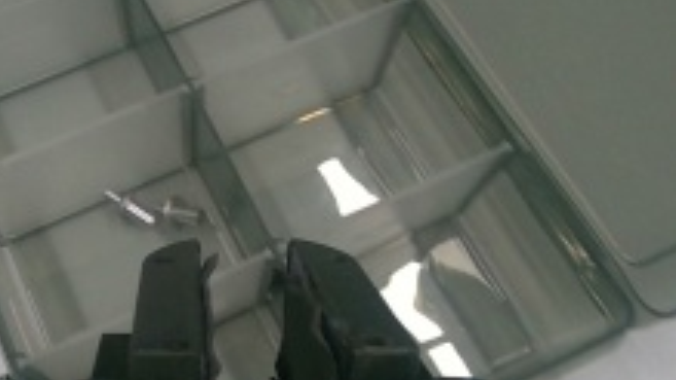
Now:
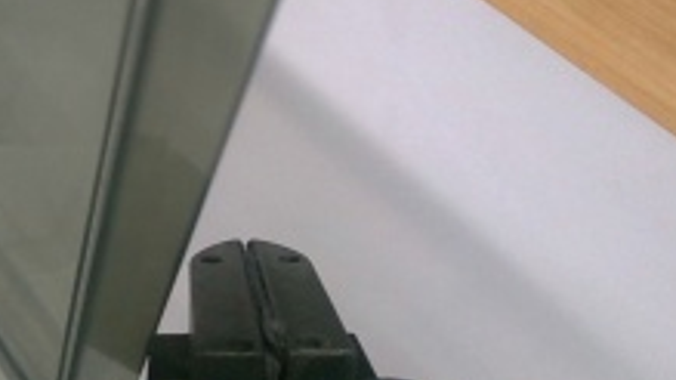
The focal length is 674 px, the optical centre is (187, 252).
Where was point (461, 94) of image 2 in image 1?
out of view
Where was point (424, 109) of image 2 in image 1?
out of view
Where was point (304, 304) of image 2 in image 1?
on the gripper
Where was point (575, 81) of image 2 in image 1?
out of view
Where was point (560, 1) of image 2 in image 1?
out of view
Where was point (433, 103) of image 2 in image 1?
out of view
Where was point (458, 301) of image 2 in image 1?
out of view
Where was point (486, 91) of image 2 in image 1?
out of view
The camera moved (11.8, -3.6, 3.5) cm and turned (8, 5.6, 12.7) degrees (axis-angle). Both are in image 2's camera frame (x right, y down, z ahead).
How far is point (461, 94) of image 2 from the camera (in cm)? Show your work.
Match in image 1: out of view, so can't triangulate
Estimated depth ≈ 21.0 cm
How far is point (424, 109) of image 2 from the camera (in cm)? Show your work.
Match in image 1: out of view, so can't triangulate
Estimated depth ≈ 20.8 cm
